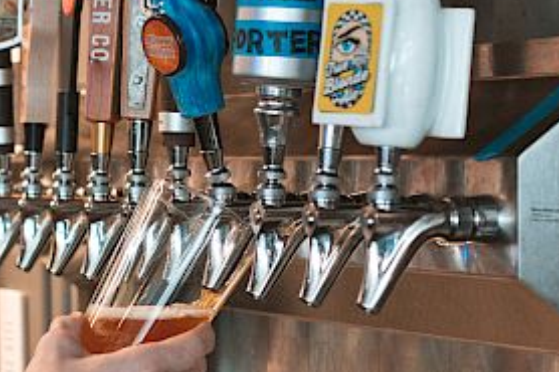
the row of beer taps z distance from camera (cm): 184
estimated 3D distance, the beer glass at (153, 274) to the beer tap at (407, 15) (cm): 30
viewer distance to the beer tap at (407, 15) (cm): 170
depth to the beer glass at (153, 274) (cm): 190
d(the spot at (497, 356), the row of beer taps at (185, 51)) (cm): 32
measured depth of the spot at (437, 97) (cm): 171
